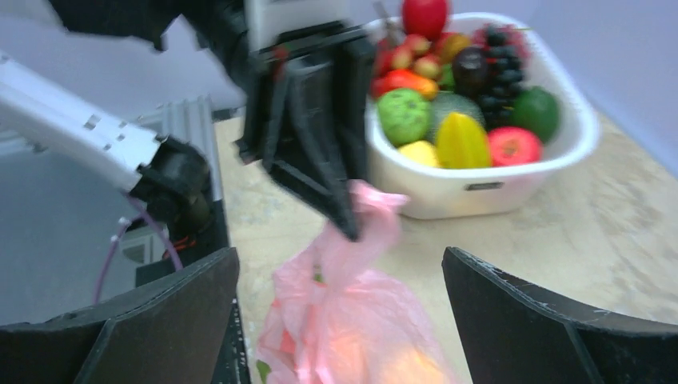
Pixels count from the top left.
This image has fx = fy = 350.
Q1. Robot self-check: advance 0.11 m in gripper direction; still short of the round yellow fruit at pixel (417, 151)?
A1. yes

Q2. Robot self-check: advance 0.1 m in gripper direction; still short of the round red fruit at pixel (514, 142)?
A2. yes

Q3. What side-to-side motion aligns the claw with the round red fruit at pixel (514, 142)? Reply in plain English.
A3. Laterally, the round red fruit at pixel (514, 142) lies away from the gripper tips by 21 cm right.

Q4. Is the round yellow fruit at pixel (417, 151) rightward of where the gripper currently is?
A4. yes

